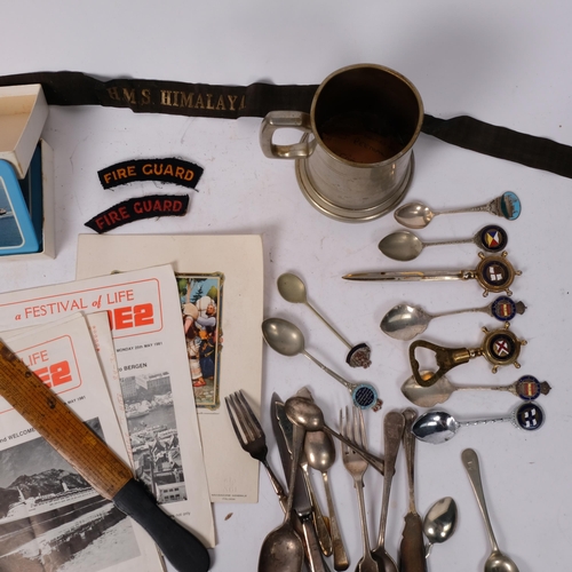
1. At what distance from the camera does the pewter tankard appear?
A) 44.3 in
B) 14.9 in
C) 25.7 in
C
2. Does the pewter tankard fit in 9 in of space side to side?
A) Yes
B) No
A
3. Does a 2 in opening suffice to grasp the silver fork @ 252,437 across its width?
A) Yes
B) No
A
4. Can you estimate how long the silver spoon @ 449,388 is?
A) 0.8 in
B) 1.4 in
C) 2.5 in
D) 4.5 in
D
